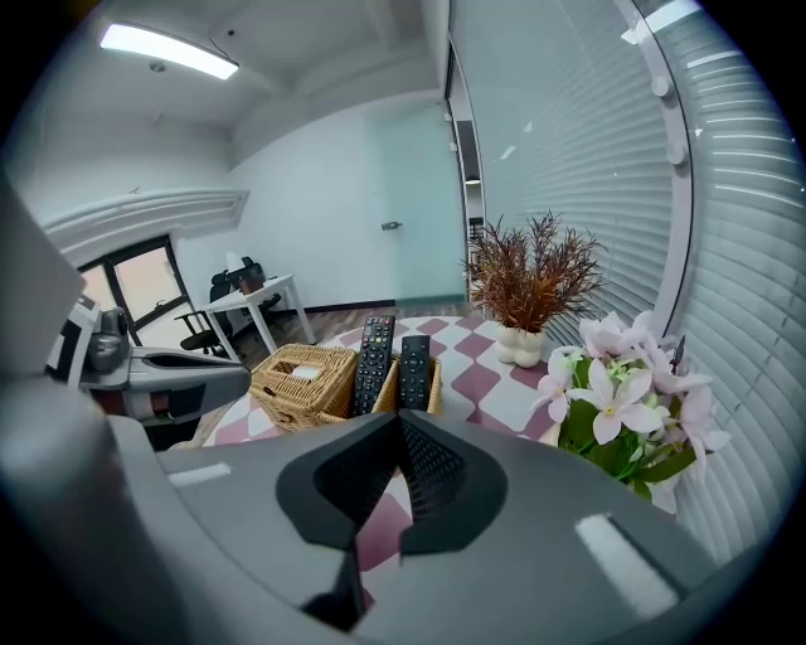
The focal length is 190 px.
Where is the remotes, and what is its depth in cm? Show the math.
Location: (375, 363)
Endpoints: (357, 362), (390, 367)
Size in pixels = √((390 - 357)² + (367 - 362)²) = 33 px
True size ≈ 5.1 cm
Distance = focal length · true size / size in pixels = 190 · 5.1 / 33 = 29.4 cm
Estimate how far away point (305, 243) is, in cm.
227.6
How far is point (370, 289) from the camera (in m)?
2.441
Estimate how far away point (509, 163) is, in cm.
58.0
